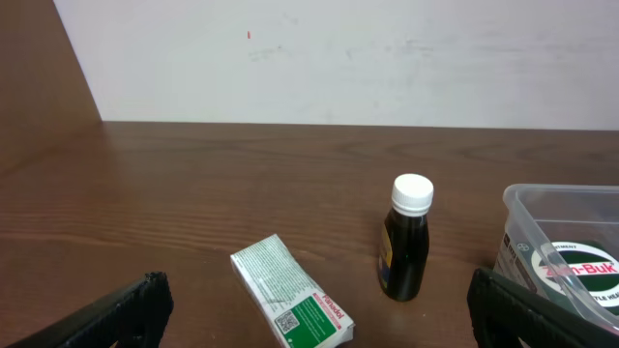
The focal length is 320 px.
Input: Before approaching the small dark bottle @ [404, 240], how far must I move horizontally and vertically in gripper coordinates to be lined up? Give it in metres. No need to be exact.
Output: 0.07 to the right; 0.08 down
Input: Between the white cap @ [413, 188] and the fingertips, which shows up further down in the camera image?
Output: the fingertips
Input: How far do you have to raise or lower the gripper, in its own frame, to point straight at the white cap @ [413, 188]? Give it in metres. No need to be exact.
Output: 0.04 down
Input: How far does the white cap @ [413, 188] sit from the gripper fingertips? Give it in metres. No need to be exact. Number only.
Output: 0.16
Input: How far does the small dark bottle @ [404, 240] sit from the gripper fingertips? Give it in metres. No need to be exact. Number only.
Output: 0.17
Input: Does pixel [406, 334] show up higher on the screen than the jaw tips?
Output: no
